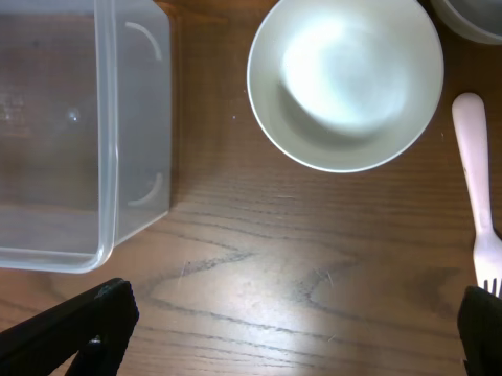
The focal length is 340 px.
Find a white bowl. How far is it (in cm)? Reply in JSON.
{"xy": [344, 73], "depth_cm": 24.9}
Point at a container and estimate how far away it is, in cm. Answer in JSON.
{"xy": [66, 71], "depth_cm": 27.4}
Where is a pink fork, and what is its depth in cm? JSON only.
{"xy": [491, 251], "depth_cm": 24.9}
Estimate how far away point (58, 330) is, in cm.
6.8
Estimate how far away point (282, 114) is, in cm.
24.7
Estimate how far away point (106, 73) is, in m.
0.178
